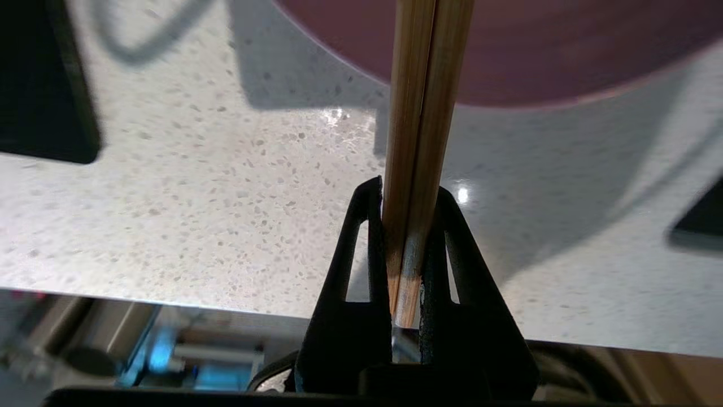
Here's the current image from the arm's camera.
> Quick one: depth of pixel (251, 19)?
Looks like 13.2 cm.
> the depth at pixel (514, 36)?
Roughly 13.6 cm.
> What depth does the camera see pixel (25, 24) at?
It's roughly 12.6 cm from the lens.
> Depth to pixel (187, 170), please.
It's 17.0 cm away.
